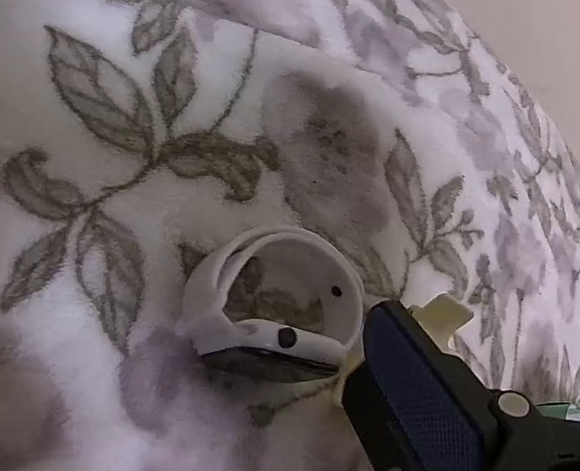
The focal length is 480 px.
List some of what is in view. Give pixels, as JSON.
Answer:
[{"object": "white smartwatch", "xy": [272, 311]}]

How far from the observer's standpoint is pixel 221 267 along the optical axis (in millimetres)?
131

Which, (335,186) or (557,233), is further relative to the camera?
(557,233)

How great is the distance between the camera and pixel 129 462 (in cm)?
12.1

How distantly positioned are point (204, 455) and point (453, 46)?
0.882 ft

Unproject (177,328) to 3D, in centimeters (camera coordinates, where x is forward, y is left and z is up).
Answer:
(13.8, 3.3, -2.8)

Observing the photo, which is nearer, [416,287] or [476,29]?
[416,287]

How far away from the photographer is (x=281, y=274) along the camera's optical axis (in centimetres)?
16.4

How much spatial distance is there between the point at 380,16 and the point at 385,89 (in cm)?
5.2

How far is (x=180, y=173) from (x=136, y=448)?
87 mm

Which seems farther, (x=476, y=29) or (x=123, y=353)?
(x=476, y=29)

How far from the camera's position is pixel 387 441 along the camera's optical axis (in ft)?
0.355

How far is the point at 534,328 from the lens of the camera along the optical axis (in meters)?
0.264

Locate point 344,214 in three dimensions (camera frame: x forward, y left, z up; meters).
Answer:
(0.186, -0.022, 0.008)

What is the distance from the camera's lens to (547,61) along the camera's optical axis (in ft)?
1.075

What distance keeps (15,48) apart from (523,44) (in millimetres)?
350

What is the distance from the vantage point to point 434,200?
223mm

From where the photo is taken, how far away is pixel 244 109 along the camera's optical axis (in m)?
0.169
